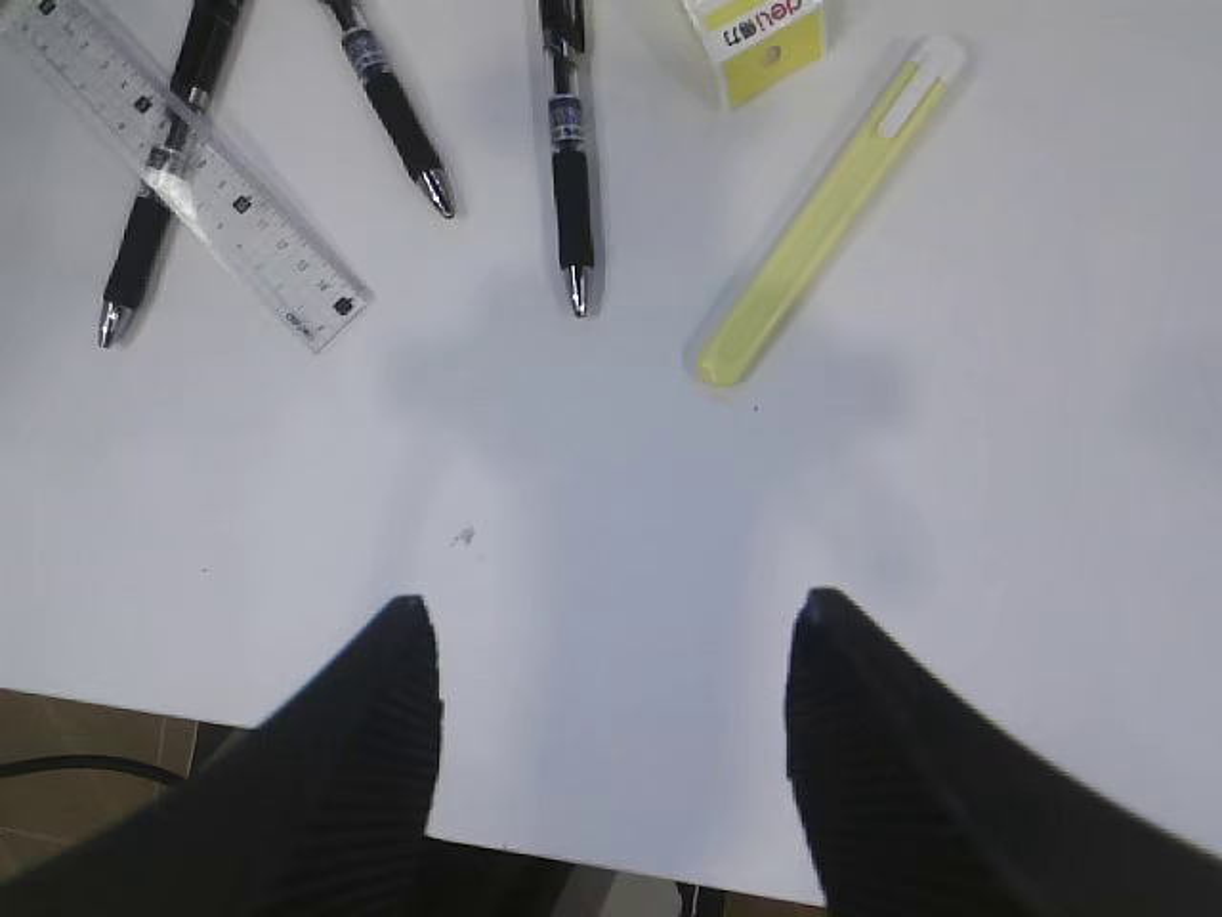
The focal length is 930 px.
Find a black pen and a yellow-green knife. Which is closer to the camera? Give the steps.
Black pen: pixel (363, 48), depth ≈ 32.2 cm
Yellow-green knife: pixel (909, 100), depth ≈ 28.9 cm
Compare the depths: 28.9 < 32.2
Closer to the camera: yellow-green knife
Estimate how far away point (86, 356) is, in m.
0.340
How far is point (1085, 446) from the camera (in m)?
0.286
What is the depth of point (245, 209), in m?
0.327
